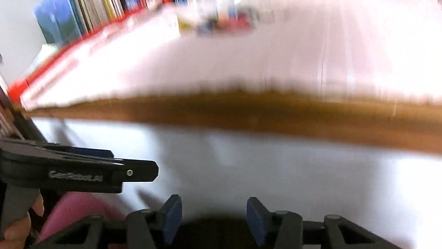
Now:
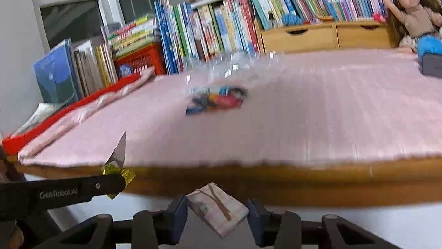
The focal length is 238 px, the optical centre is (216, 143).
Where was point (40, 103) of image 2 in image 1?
[43, 46]
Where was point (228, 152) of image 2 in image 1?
[233, 77]
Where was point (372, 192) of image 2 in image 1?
[392, 135]
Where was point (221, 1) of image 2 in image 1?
out of view
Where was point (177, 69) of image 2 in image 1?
out of view
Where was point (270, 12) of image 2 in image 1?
out of view
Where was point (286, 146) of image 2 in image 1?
[299, 73]
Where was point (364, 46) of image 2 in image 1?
out of view
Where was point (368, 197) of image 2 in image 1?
[386, 141]
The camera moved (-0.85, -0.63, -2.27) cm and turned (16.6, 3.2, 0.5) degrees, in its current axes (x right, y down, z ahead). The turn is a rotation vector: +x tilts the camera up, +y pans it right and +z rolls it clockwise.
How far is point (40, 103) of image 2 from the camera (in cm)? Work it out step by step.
In image 1: (43, 46)
Lens distortion: too large to triangulate
Depth ≈ 70.1 cm
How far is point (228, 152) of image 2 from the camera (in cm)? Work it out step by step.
In image 1: (233, 77)
Lens distortion: small
Corrected for the turn = (233, 77) rotated by (-16.6, -3.2, -0.5) degrees = (219, 148)
Disparity in x = 219 - 228 = -9 px, too small to triangulate
Depth ≈ 23.2 cm
